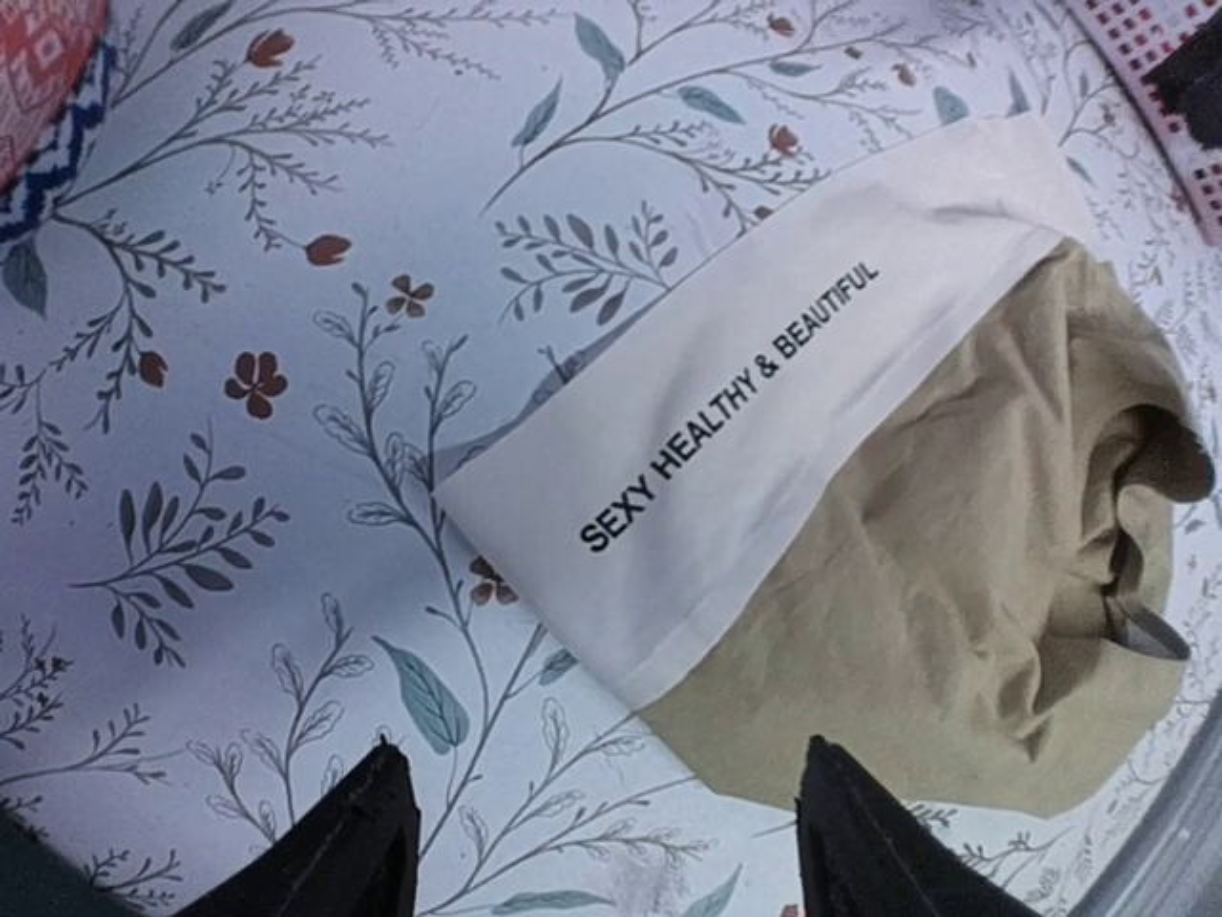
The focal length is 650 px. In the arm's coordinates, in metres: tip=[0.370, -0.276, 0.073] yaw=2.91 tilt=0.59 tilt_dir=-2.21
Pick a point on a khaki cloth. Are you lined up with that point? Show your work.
Khaki cloth: at (951, 621)
Spot straight below the gripper: (540, 674)
Offset right in the picture ≈ 0.117 m
Offset up in the picture ≈ 0.007 m
Picture right, in the arm's axes = (cos(yaw), sin(yaw)) = (cos(2.91), sin(2.91)) = (-0.973, 0.230)
Picture up, in the arm's axes = (-sin(yaw), cos(yaw)) = (-0.230, -0.973)
Move = offset right × picture right + offset up × picture up = 0.117 × (-0.973, 0.230) + 0.007 × (-0.230, -0.973) = (-0.115, 0.020) m
Goal = tip + move = (0.370, -0.276) + (-0.115, 0.020) = (0.255, -0.256) m
Length of the move = √((-0.115)² + 0.020²) = 0.117 m
Lined up (within 0.02 m)? 0.117 ≥ 0.02, so no
